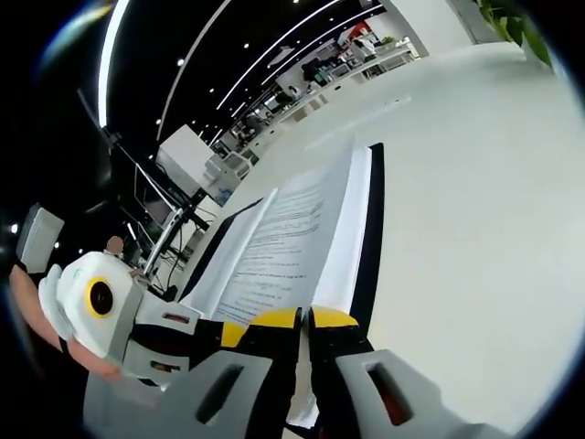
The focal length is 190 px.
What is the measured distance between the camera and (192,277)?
1.412ft

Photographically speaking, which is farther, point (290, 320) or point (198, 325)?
point (198, 325)

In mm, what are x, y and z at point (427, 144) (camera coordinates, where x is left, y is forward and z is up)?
(-142, 168, 88)

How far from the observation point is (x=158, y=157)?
11.924 feet

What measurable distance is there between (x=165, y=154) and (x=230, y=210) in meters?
4.365

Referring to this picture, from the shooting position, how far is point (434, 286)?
0.293ft

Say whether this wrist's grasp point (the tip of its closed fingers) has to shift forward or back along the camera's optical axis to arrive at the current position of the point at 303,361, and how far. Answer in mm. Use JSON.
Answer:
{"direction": "back", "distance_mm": 24}

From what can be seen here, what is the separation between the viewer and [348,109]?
493 mm

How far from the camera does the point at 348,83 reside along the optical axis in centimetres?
172.1

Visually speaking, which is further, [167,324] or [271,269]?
[271,269]

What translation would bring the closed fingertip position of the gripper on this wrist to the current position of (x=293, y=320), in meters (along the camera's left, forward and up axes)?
(0.007, -0.039, 0.014)

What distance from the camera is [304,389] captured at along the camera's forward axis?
8.5 centimetres

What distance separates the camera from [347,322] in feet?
0.280

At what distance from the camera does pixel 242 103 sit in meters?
4.660

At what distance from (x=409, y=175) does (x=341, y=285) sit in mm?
124

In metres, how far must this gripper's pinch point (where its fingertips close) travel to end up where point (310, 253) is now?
0.060

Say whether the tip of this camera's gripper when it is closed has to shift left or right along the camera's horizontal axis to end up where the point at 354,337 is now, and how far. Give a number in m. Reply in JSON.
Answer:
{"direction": "right", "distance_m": 0.020}

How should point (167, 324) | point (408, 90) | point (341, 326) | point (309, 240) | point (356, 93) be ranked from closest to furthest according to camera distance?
1. point (341, 326)
2. point (167, 324)
3. point (309, 240)
4. point (408, 90)
5. point (356, 93)

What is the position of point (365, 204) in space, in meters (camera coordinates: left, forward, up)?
(-0.061, 0.173, 0.018)

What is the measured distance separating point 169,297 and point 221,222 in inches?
11.60

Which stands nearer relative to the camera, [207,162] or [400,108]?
[400,108]

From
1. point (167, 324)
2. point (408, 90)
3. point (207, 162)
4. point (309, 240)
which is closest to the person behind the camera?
point (167, 324)

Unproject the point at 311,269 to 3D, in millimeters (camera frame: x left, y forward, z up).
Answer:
(-10, 160, -38)

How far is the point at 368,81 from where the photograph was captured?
658 millimetres

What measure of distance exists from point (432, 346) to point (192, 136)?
5346 mm

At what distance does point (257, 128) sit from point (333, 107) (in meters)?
4.380

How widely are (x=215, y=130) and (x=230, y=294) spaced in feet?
19.008
